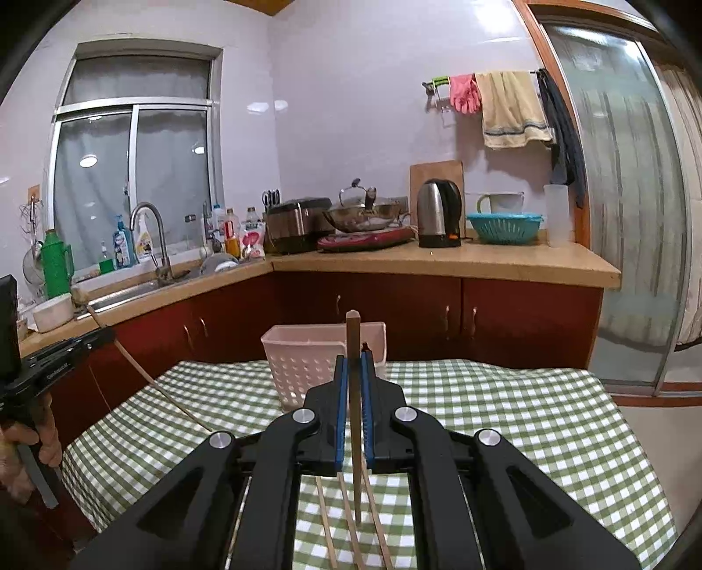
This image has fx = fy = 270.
Q1. Taking 80 inches as the threshold, is the surface at <272, 281> beyond it from the camera?
A1. no

Q2. What is the depth value of the surface at <370, 266>, in inches?
A2. around 30.4 inches

Q3. Camera distance of the surface at <180, 126>, in inches?
A3. around 48.5 inches

Q4. What's the depth of the surface at <468, 401> in this frame, in inches?
A4. around 16.0 inches

